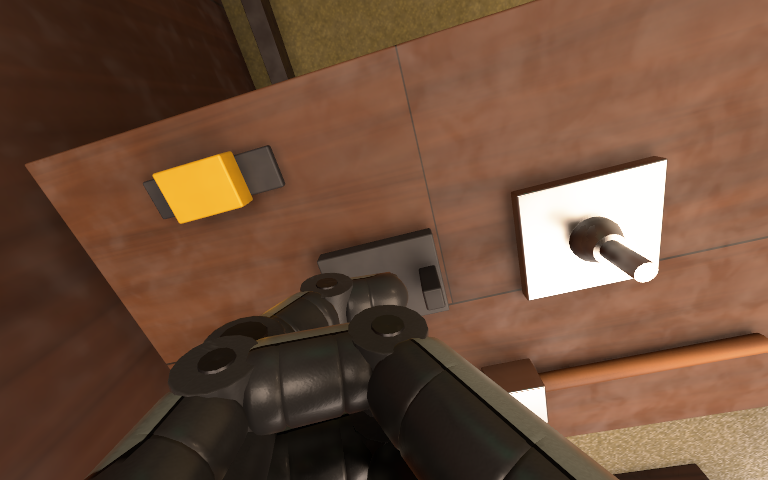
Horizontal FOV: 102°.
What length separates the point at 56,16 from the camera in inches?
15.66

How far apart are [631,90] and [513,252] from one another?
6.15 inches

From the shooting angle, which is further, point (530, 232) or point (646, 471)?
point (646, 471)

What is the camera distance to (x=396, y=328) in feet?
0.216

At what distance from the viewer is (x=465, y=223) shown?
0.288 metres

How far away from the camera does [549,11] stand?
22.3cm

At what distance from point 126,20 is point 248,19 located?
37.2 cm

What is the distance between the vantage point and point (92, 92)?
16.59 inches

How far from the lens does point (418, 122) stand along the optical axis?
10.01 inches

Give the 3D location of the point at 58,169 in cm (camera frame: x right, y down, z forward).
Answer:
(-28.9, -6.3, 27.5)

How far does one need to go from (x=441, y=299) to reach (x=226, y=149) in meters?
0.221

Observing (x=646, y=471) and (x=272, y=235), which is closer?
(x=272, y=235)

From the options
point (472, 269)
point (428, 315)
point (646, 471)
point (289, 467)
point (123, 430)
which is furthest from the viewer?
point (646, 471)

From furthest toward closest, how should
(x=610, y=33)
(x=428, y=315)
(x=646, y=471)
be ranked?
(x=646, y=471) → (x=428, y=315) → (x=610, y=33)

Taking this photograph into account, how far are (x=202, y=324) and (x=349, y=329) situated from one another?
34.2 centimetres

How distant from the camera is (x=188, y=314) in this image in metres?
0.335

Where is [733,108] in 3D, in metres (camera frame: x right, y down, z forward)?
(0.277, -0.104, 0.246)

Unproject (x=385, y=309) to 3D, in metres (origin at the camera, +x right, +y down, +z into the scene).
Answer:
(0.000, 0.016, 0.073)

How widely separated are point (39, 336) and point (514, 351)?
0.487 metres

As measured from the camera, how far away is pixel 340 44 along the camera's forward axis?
2.965 feet

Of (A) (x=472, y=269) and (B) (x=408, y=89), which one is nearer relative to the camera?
(B) (x=408, y=89)

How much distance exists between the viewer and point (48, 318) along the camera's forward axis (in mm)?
315

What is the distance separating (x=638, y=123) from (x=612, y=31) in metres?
0.074
